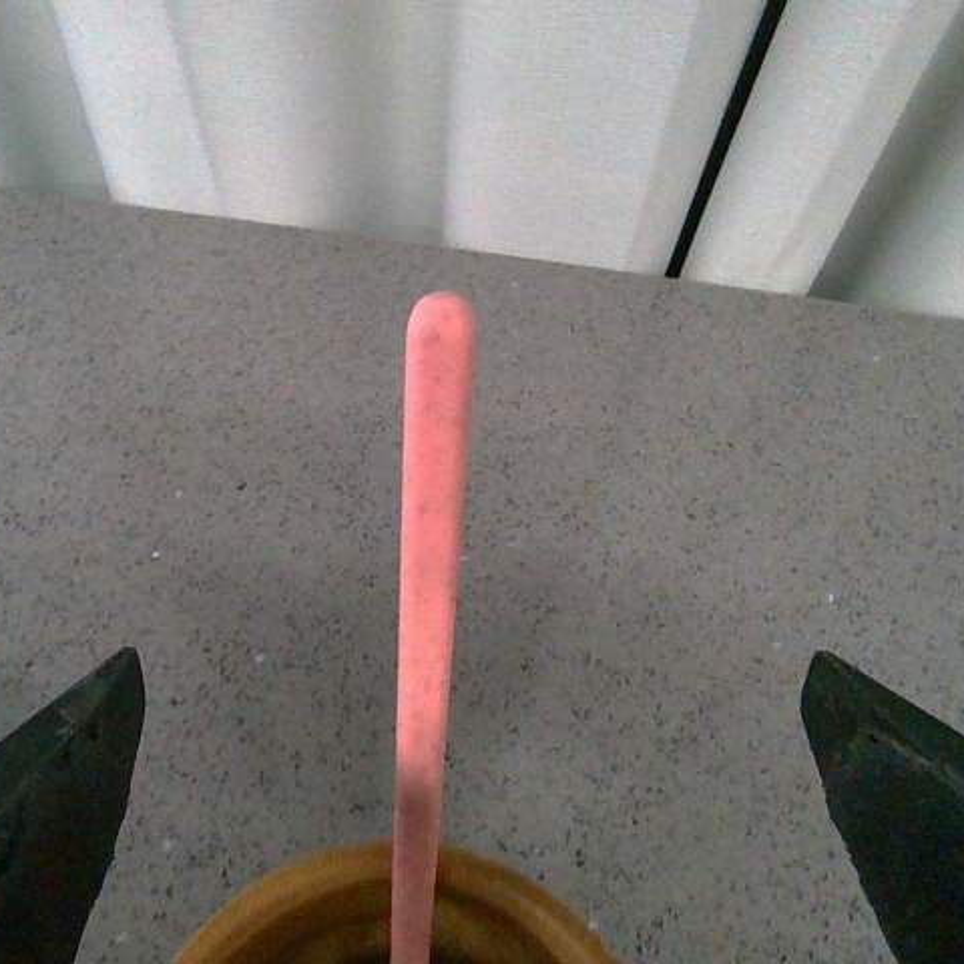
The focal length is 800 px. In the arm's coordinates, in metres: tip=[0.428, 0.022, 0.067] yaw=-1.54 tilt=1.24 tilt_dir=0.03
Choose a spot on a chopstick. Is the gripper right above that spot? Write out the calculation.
Chopstick: at (430, 603)
Going straight down, the gripper lands at: (455, 671)
Error right in the picture ≈ -0.003 m
Error up in the picture ≈ 0.000 m
Picture right, in the arm's axes = (cos(yaw), sin(yaw)) = (cos(-1.54), sin(-1.54)) = (0.031, -1.000)
Picture up, in the arm's axes = (-sin(yaw), cos(yaw)) = (1.000, 0.031)
Move = error right × picture right + error up × picture up = -0.003 × (0.031, -1.000) + 0.000 × (1.000, 0.031) = (0.000, 0.003) m
New position = tip + move = (0.428, 0.022) + (0.000, 0.003) = (0.428, 0.025) m
Length of the move = √(0.000² + 0.003²) = 0.003 m
Lined up (within 0.02 m)? 0.003 < 0.02, so yes
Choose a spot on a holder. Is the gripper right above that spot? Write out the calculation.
Holder: at (278, 914)
Going straight down, the gripper lands at: (455, 671)
Error right in the picture ≈ -0.024 m
Error up in the picture ≈ -0.020 m
Picture right, in the arm's axes = (cos(yaw), sin(yaw)) = (cos(-1.54), sin(-1.54)) = (0.031, -1.000)
Picture up, in the arm's axes = (-sin(yaw), cos(yaw)) = (1.000, 0.031)
Move = error right × picture right + error up × picture up = -0.024 × (0.031, -1.000) + (-0.020) × (1.000, 0.031) = (-0.021, 0.023) m
New position = tip + move = (0.428, 0.022) + (-0.021, 0.023) = (0.407, 0.045) m
Length of the move = √((-0.021)² + 0.023²) = 0.031 m
Lined up (within 0.02 m)? 0.031 ≥ 0.02, so no
